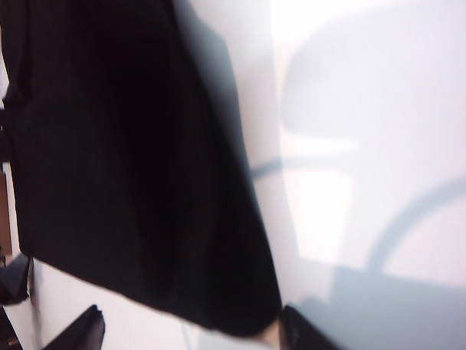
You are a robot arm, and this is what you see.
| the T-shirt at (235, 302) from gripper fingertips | 2.9cm |
